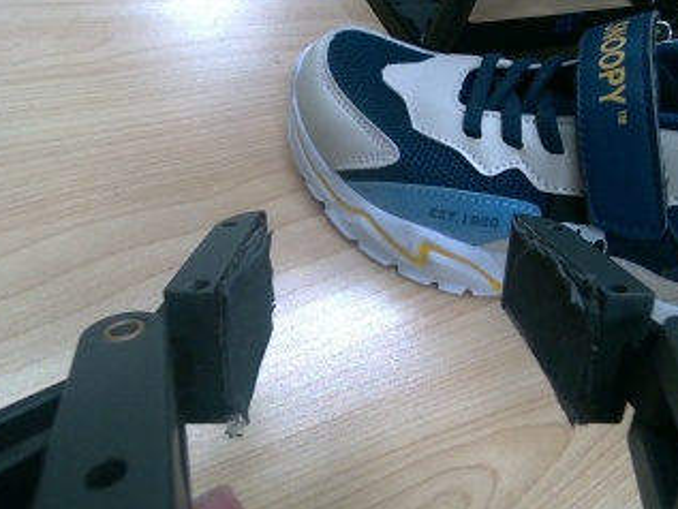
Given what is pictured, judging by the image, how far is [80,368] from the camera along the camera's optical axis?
0.211ft

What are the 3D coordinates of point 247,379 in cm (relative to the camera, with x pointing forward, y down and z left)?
(8.7, 2.3, 1.7)

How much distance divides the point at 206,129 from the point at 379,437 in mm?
147

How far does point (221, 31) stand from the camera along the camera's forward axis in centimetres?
24.0

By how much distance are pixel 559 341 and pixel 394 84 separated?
12.3 cm

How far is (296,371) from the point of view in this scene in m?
0.164

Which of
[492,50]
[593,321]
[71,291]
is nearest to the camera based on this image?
[593,321]

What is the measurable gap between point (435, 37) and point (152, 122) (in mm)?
149

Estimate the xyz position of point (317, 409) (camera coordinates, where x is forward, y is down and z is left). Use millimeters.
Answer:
(159, 53, 7)

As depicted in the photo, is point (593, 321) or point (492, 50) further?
point (492, 50)

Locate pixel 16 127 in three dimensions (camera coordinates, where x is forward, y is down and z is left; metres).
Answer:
(0.189, -0.051, 0.128)

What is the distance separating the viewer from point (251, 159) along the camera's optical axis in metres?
0.204

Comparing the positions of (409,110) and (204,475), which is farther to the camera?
(409,110)

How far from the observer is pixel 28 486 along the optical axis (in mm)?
62

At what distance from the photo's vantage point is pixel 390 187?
0.170 m

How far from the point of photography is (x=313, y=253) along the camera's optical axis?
18.8 cm

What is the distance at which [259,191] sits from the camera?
0.197 metres

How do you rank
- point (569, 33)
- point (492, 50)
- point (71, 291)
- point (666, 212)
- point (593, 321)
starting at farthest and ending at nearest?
point (569, 33) > point (492, 50) > point (71, 291) > point (666, 212) > point (593, 321)

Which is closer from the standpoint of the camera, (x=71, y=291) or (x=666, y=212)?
(x=666, y=212)

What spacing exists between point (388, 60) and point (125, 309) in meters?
0.135

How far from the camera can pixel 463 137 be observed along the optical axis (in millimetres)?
162

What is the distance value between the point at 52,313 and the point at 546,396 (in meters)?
0.181

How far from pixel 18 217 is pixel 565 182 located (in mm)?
195
